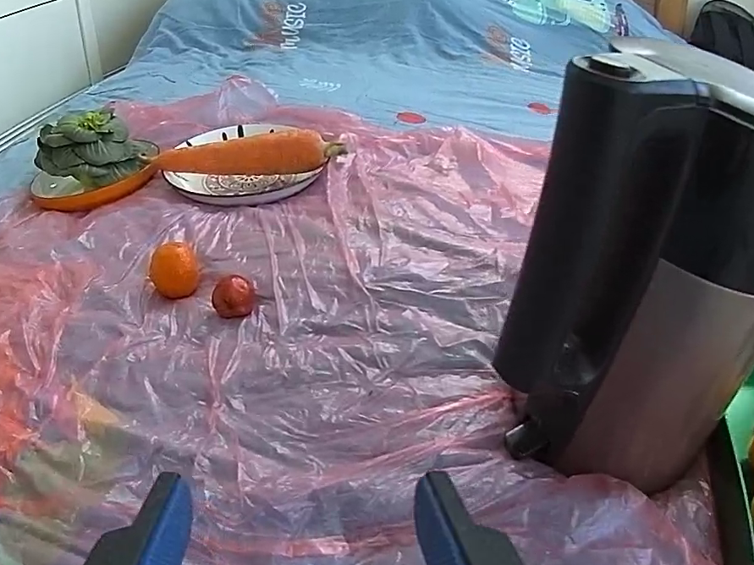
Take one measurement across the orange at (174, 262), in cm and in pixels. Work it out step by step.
True size: about 4.6 cm
Opposite edges: (174, 242), (174, 298)
Apparent size = 298 - 242 = 56 px
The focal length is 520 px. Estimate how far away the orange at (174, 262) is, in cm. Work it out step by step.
Depth = focal length * true size / apparent size = 520 * 4.6 / 56 = 42.7 cm
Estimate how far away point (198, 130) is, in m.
0.647
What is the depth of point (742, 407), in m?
0.290
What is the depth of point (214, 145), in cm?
52.9
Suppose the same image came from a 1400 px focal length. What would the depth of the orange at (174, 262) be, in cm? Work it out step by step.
Depth = focal length * true size / apparent size = 1400 * 4.6 / 56 = 115.0 cm
